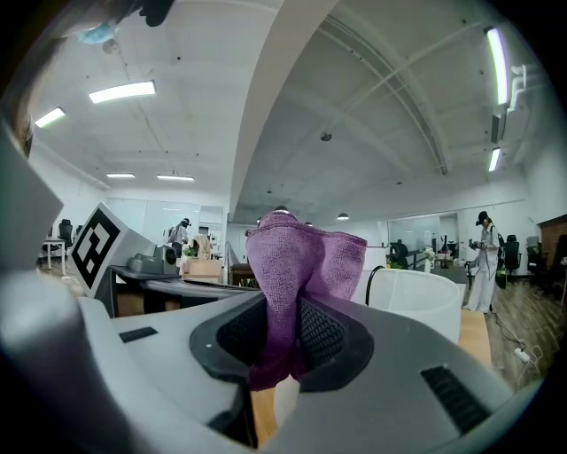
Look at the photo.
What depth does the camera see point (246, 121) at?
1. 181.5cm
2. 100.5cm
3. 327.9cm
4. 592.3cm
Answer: 2
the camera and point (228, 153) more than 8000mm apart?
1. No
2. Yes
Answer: 1
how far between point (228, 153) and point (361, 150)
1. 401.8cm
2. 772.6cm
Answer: 1
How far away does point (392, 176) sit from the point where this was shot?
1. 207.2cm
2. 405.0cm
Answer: 2
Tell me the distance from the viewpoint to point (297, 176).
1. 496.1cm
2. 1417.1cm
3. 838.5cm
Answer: 1
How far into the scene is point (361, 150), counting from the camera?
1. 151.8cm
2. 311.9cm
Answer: 2
